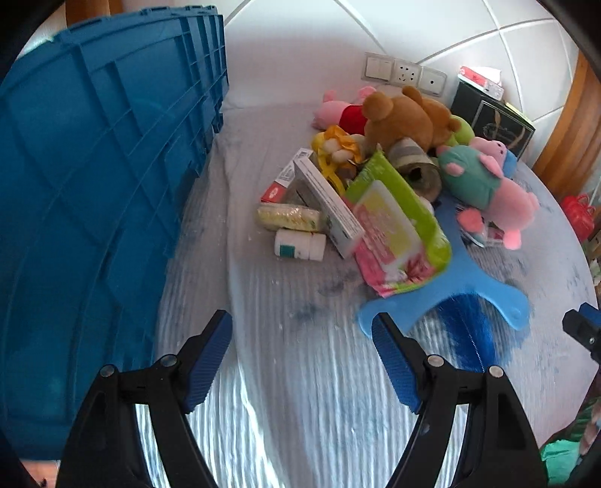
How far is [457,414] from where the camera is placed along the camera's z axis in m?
0.183

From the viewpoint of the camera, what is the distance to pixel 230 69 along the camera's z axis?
438mm

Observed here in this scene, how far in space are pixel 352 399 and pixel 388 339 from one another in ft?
0.548

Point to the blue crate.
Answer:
(94, 188)

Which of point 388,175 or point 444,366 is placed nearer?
point 444,366

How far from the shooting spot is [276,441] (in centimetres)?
18.2

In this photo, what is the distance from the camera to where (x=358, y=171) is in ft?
1.055

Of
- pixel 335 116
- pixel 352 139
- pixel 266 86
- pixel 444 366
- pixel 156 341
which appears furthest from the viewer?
pixel 266 86

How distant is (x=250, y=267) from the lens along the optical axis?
0.952ft

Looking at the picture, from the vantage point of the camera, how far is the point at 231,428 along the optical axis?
18.6cm

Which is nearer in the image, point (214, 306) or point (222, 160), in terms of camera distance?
point (214, 306)

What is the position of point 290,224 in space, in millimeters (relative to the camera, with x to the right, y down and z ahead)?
(-12, -35, 274)

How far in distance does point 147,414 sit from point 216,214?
0.303 metres

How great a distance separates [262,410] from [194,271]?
0.193 metres

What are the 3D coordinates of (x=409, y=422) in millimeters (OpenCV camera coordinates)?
(125, 192, 188)

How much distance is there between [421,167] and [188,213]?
355mm

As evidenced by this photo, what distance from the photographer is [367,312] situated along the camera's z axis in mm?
255

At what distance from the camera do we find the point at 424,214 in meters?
0.211
